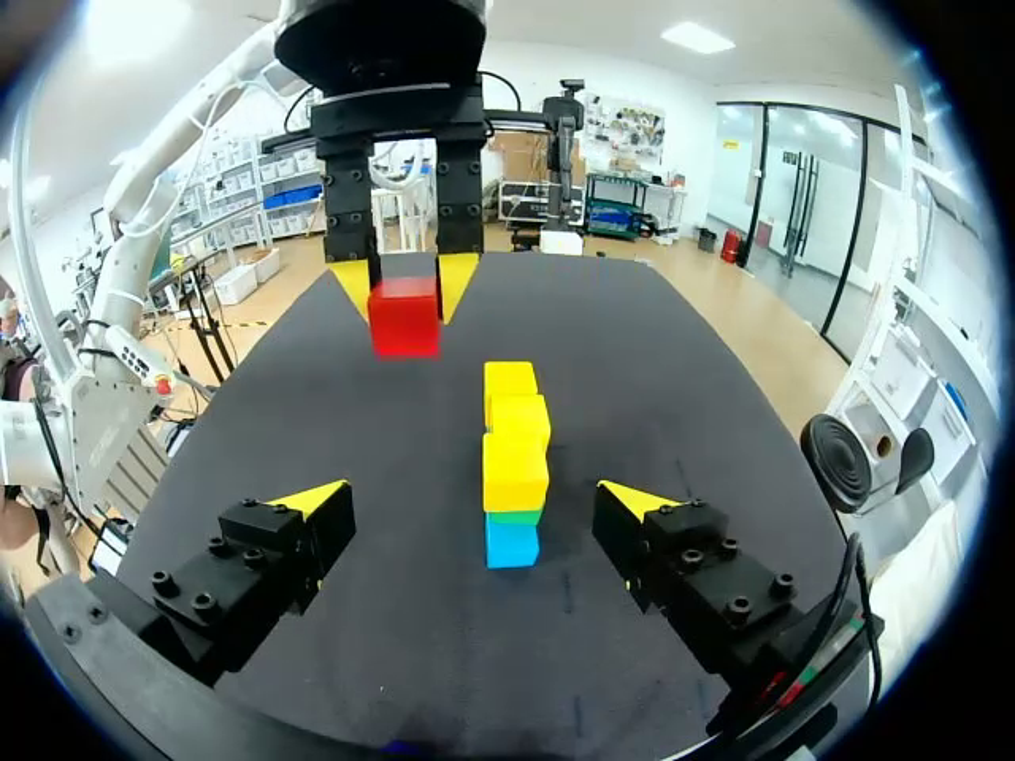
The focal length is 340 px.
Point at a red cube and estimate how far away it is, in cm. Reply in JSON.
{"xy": [403, 302], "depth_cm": 14.4}
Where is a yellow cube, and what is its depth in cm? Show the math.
Location: (516, 474)
Opposite edges: (482, 472), (547, 472)
Span in the image = 547 - 482 = 65 px
Actual span ~ 3.0 cm
Depth = focal length * actual span / span in the image = 340 * 3.0 / 65 = 15.7 cm
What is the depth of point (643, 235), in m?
3.753
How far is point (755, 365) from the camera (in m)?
1.651
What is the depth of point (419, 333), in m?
0.151
